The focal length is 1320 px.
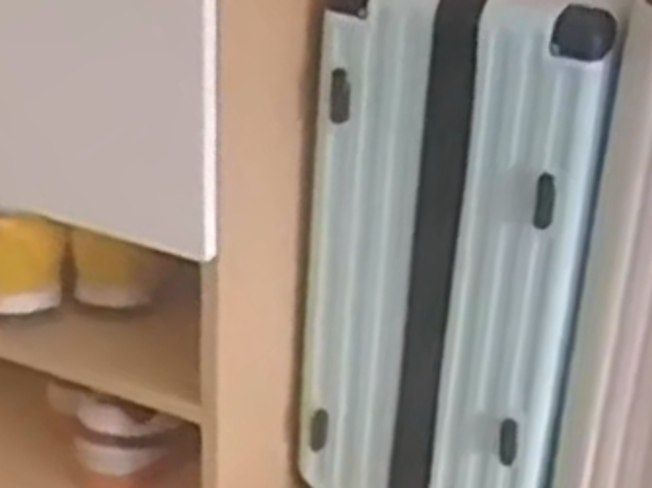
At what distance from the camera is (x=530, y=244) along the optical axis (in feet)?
3.697

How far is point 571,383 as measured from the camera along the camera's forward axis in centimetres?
119.6

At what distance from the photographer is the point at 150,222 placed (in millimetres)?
1109

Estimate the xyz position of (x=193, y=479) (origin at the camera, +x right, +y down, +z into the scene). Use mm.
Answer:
(-128, 228, 1280)

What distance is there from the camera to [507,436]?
122.4 cm

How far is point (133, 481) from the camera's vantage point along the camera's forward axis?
1300 mm

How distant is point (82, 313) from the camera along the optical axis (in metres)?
1.277

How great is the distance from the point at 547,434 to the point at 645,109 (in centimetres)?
33.2

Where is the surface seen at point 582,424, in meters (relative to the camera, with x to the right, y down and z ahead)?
(0.237, 0.167, 1.210)

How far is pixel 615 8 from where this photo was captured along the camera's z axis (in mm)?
1053

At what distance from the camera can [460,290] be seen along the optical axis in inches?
46.58

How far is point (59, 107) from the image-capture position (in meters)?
1.101

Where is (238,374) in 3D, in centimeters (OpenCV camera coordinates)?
(-8.8, 13.1, 132.8)

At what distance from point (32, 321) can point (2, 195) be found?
145 millimetres
